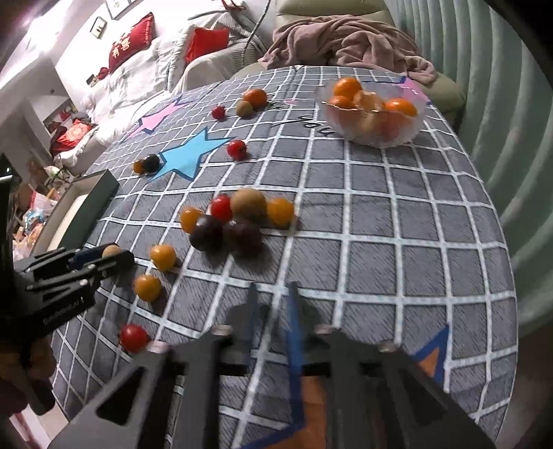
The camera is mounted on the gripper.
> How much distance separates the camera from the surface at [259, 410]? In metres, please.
From the lens, the surface at [259, 410] is about 0.092 metres away.
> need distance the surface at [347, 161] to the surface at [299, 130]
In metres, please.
The distance of the surface at [347, 161] from the surface at [299, 130] is about 0.083 metres.
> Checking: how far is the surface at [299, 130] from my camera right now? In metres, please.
The photo places the surface at [299, 130] at a depth of 0.231 metres.
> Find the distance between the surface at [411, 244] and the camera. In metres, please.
Seen from the camera, the surface at [411, 244] lies at a depth of 0.128 metres.
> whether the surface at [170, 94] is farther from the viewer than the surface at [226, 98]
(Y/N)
Y.
